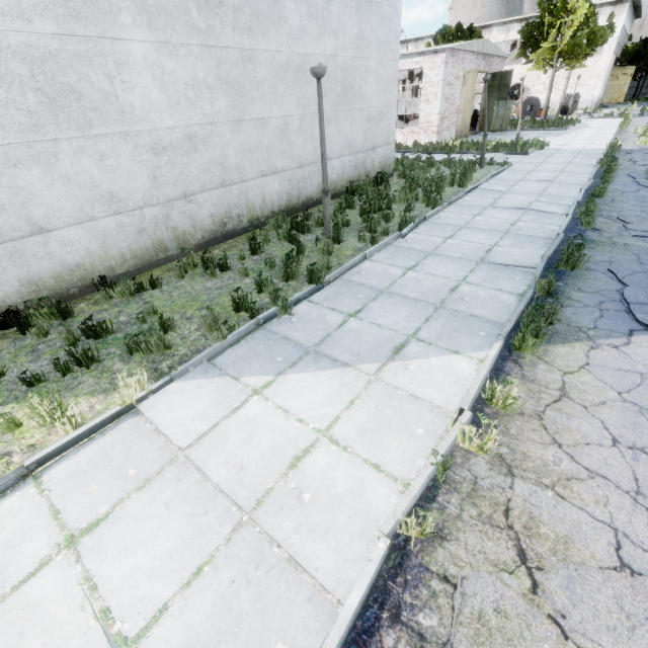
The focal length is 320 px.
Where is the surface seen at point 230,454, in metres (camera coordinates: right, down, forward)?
(-0.92, 1.28, 3.19)

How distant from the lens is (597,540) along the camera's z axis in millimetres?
2385

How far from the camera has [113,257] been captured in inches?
257

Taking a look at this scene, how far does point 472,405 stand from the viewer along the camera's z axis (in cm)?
345

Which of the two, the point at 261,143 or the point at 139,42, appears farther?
the point at 261,143

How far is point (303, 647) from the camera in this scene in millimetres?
2016

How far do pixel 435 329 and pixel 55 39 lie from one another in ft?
23.9

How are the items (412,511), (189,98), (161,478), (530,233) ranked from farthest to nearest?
(530,233) > (189,98) > (161,478) > (412,511)

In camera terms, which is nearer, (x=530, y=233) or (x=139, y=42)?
(x=139, y=42)

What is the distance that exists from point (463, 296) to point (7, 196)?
7458mm

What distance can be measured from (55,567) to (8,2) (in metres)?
7.07

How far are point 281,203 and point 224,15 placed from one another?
4096 mm

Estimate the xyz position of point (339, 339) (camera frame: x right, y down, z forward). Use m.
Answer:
(0.22, 0.22, 4.61)

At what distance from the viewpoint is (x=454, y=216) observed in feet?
29.4

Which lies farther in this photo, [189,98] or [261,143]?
[261,143]

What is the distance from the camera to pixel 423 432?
3246mm

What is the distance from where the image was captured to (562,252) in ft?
21.2

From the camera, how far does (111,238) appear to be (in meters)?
6.40

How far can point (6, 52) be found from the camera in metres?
4.64

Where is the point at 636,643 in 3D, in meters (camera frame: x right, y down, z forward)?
(1.87, 1.91, 1.94)

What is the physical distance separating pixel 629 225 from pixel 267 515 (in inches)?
382

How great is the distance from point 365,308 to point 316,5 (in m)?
8.67

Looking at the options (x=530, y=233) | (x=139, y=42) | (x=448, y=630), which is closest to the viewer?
(x=448, y=630)
